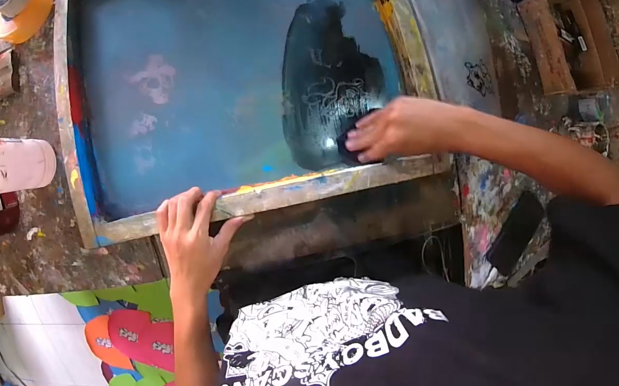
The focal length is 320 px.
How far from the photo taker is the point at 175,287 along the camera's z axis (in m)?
0.387

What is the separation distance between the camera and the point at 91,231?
38.2 centimetres

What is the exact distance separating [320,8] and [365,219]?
0.336 metres

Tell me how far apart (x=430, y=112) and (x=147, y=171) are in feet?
1.269

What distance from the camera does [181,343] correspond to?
1.250 ft

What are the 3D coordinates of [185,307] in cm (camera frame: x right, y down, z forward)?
(-16.2, 15.3, 38.2)

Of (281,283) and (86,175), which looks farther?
(281,283)

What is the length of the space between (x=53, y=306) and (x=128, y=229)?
1123 mm

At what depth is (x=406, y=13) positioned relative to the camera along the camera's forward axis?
1.325 feet

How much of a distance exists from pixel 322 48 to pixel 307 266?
0.374 meters

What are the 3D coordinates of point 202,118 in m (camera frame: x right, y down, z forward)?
(-0.150, -0.105, 0.425)

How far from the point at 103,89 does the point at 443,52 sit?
0.549 m

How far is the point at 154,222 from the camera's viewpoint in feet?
1.294

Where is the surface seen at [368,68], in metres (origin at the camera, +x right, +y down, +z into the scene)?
(0.089, -0.183, 0.443)

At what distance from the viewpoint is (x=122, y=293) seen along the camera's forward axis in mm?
1051

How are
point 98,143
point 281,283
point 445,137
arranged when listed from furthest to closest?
point 281,283 → point 98,143 → point 445,137

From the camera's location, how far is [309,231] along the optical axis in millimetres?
615

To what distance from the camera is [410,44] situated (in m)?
0.411

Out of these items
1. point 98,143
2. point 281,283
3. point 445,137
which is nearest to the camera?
point 445,137

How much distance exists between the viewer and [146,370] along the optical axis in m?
1.078

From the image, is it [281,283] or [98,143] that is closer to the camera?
[98,143]

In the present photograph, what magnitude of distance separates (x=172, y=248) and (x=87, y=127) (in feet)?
0.783
